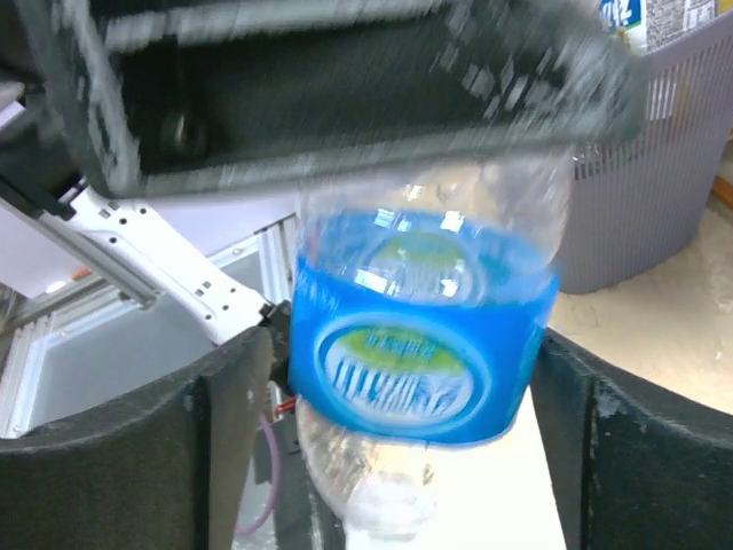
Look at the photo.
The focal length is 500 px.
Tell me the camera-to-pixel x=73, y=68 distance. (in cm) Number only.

6.9

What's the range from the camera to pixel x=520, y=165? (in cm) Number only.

9.3

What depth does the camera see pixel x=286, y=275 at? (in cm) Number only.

75.6

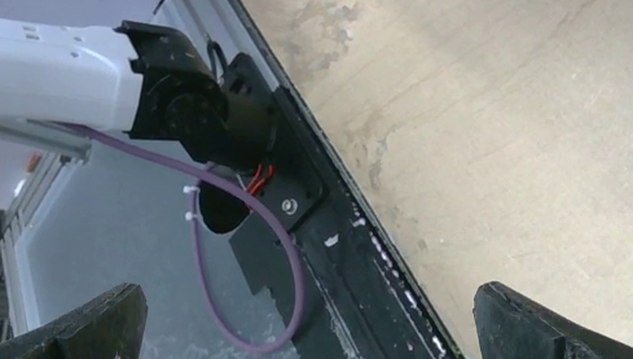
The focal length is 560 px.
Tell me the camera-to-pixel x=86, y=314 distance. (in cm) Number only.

11.5

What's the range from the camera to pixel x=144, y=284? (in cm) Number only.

60.6

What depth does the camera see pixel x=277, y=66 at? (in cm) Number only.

55.2

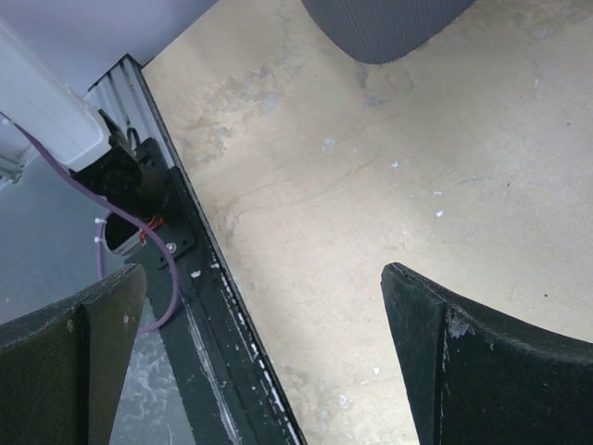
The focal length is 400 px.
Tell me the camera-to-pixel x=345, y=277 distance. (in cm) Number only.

42.4

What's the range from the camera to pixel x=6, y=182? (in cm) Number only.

71.1

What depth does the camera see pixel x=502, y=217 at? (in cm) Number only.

38.3

